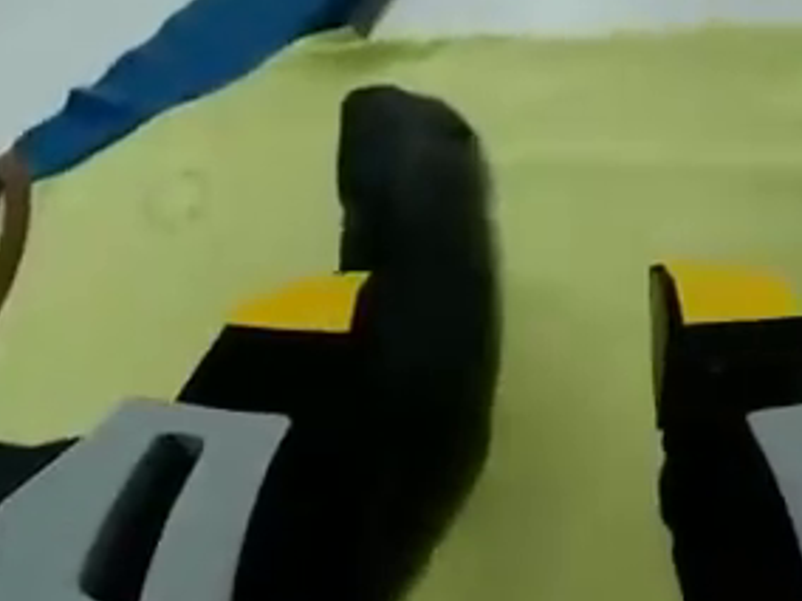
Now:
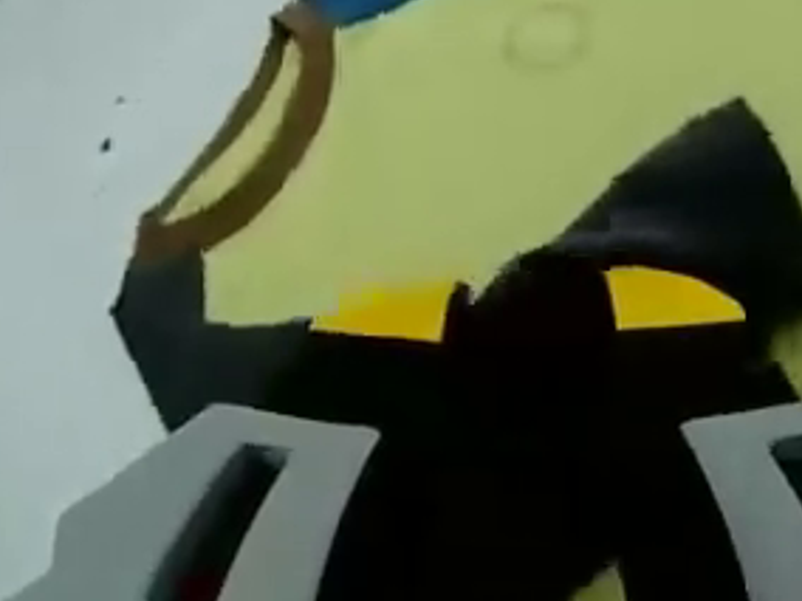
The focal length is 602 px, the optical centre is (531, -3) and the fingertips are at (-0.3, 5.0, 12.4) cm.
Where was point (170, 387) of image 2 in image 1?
out of view
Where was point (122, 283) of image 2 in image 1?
out of view
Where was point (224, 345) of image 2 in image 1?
out of view
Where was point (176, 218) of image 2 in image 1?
out of view
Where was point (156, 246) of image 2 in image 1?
out of view
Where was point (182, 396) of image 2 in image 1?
out of view
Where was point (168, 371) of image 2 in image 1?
out of view
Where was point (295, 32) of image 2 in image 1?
[4, 182]
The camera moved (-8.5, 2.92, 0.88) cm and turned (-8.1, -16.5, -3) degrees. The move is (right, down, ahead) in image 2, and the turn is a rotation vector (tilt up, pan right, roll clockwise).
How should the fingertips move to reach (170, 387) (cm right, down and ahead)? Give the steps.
In image 1: out of view, so can't triangulate
Estimated depth ≈ 15.1 cm
Right of the camera ≈ -12.8 cm
Down from the camera ≈ 13.9 cm
Offset = (right, down, depth) − fingertips = (-12.8, 13.9, 15.1) − (-0.3, 5.0, 12.4) = (-12.5, 8.9, 2.7) cm
Between the fingers? no
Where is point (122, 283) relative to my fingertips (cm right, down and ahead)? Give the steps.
In image 1: out of view, so can't triangulate
Estimated depth ≈ 19.0 cm
Right of the camera ≈ -17.3 cm
Down from the camera ≈ 12.1 cm
Offset = (right, down, depth) − fingertips = (-17.3, 12.1, 19.0) − (-0.3, 5.0, 12.4) = (-17.0, 7.1, 6.6) cm
Between the fingers? no
